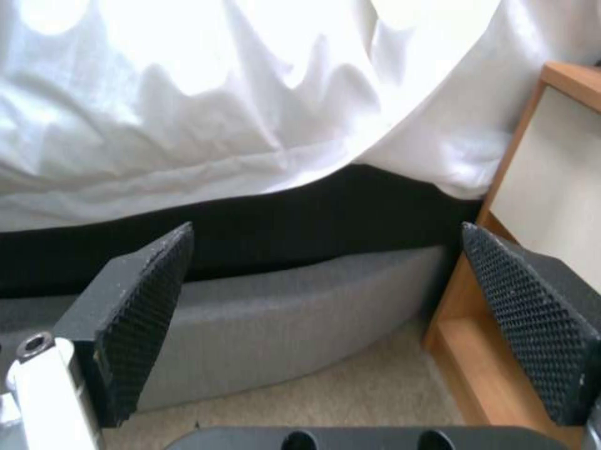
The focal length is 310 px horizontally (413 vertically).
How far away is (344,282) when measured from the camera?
47.3 cm

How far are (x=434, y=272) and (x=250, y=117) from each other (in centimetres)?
45.9

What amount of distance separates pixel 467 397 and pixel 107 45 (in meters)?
0.636

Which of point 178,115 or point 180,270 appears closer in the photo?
point 180,270

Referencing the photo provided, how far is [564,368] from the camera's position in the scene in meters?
0.075

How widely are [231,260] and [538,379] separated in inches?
14.45

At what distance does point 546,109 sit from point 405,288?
287 millimetres

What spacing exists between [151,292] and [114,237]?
0.315 metres

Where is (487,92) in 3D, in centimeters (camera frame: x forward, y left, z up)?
(37.9, -23.2, 12.3)

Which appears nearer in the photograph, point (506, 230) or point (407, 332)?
point (506, 230)

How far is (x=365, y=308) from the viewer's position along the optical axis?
1.700 ft

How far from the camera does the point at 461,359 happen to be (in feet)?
1.824

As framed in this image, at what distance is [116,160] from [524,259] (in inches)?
11.43

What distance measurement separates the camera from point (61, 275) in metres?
0.369

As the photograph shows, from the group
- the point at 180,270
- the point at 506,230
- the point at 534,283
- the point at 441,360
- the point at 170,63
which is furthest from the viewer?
the point at 441,360

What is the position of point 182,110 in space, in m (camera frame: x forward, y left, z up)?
(0.254, 0.099, 0.071)

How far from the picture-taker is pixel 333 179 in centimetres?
39.3

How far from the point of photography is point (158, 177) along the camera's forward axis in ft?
0.938

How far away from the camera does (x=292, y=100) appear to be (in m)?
0.266

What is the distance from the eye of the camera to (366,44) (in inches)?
10.15

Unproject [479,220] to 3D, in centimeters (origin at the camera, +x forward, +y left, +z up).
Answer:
(49.3, -28.8, 0.4)

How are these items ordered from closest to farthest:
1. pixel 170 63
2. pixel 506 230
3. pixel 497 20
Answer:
pixel 170 63
pixel 497 20
pixel 506 230

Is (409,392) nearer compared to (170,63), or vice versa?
(170,63)
